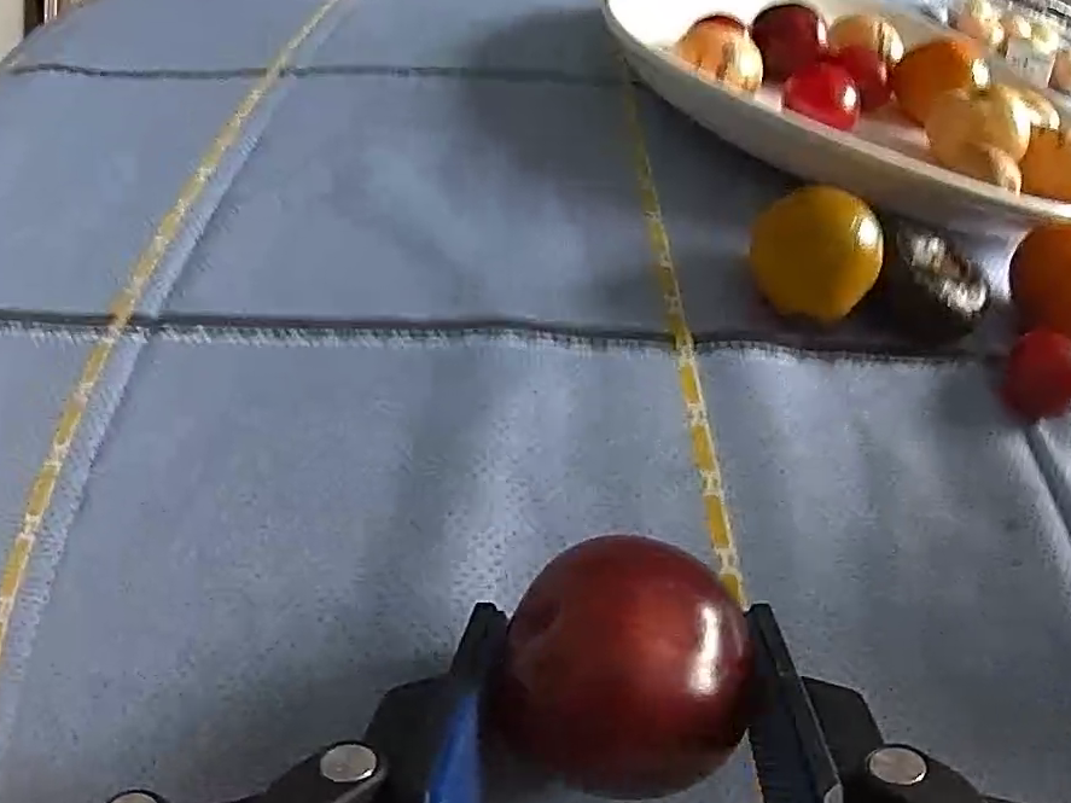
To hold on to the yellow fruit at (813, 243) with a single half-width crop, which side should I cut away, left or right?

Left.

Going from the top of the image toward the bottom, which do you get to later: the smaller orange-yellow fruit at (719, 52) or the yellow fruit at (813, 243)?

The yellow fruit.

